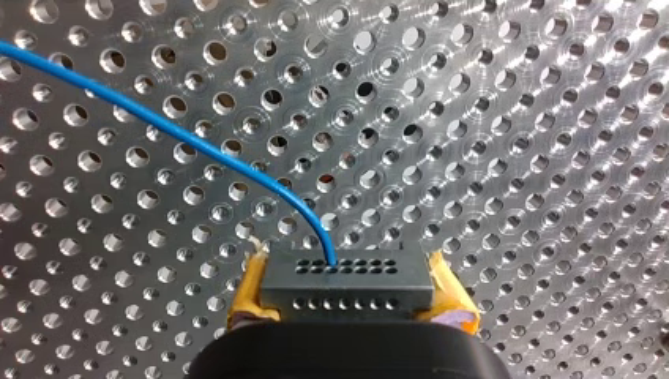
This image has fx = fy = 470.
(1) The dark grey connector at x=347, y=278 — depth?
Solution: 113 mm.
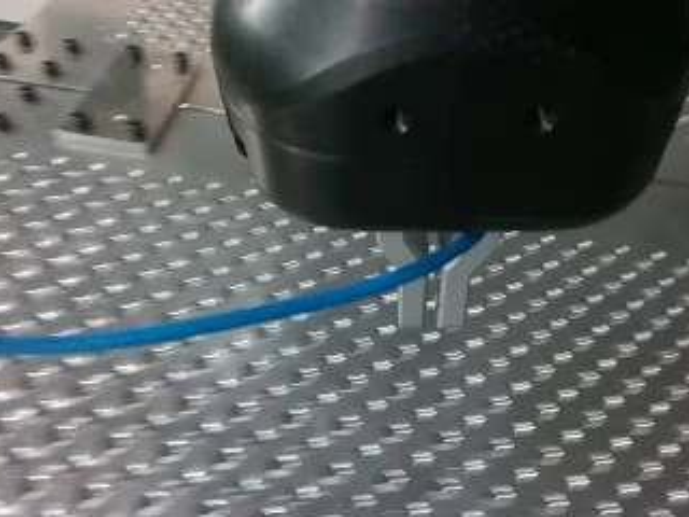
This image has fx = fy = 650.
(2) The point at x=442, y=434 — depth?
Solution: 252 mm.
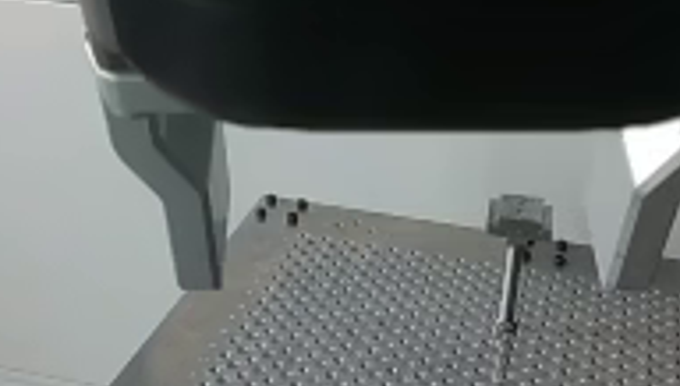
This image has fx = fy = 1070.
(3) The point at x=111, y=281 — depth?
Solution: 1705 mm.
